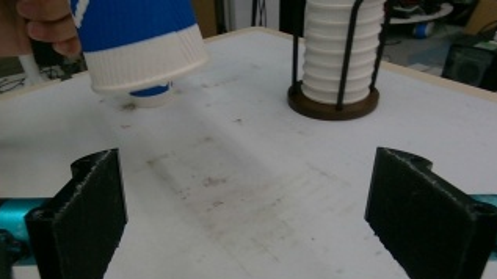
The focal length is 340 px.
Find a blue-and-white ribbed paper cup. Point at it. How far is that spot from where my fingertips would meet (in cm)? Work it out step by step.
Where the fingertips would meet: pixel (246, 207), depth: about 11.2 cm
Blue-and-white ribbed paper cup: pixel (140, 35), depth: about 18.2 cm
Forward = object depth - fingertip depth = 18.2 - 11.2 = 7.0 cm
Right of the fingertips: about -5.1 cm
Down from the fingertips: about -8.8 cm
Straight-line distance = sqrt(forward^2 + right^2 + down^2) = sqrt(7.0^2 + (-5.1)^2 + (-8.8)^2) = 12.3 cm
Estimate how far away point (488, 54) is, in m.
1.297
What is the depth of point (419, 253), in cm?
8.8
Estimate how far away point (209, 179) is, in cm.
31.5
